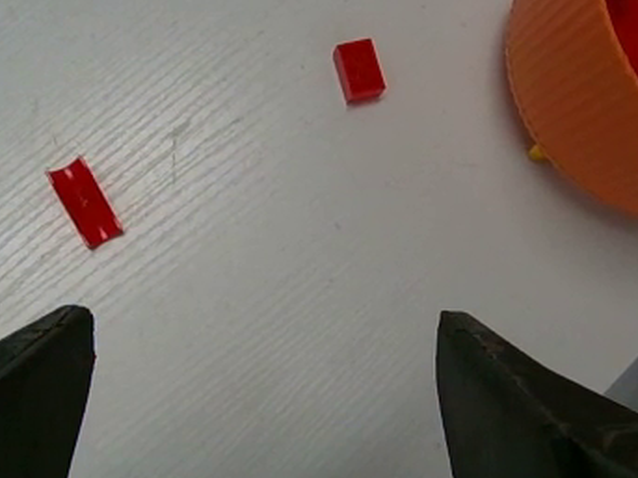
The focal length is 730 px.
If this photo were printed on thin paper and viewed from the printed side, on which side would the red plate seen at column 84, row 201 be: left or right? Answer: left
Should a centred tool travel away from or towards the left side of the frame to grab the red plate seen at column 84, row 201? Answer: towards
